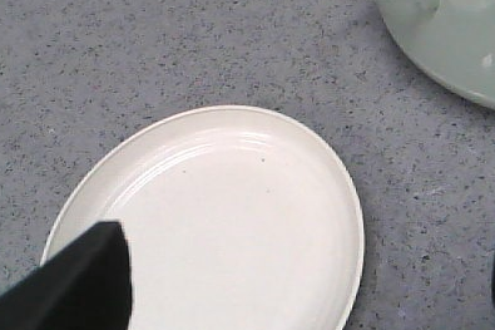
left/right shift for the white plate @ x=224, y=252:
49 millimeters left
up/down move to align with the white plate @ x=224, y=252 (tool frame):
154 millimeters down
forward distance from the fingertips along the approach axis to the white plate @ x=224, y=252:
218 millimeters
